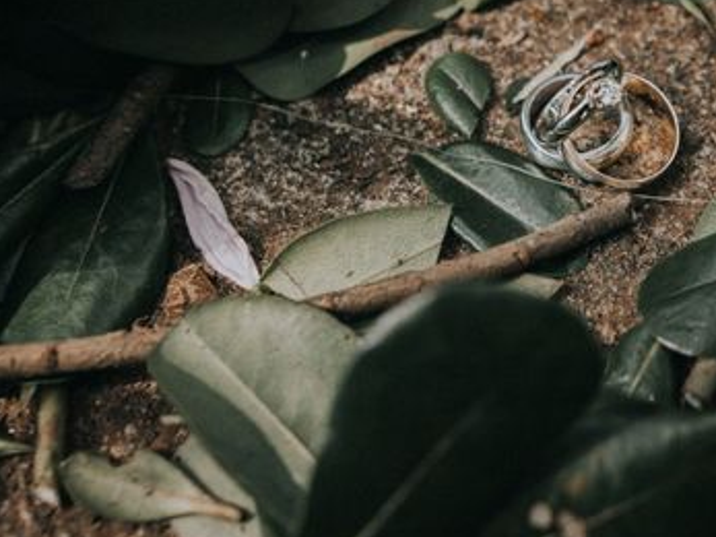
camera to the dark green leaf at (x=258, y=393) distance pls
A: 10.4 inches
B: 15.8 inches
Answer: A
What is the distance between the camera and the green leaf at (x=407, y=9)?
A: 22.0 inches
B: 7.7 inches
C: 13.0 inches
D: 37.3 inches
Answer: C
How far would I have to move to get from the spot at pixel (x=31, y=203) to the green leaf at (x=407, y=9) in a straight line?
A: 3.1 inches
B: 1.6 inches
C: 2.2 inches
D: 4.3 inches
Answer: A
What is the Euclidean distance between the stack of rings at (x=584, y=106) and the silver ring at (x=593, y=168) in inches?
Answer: 0.5 inches
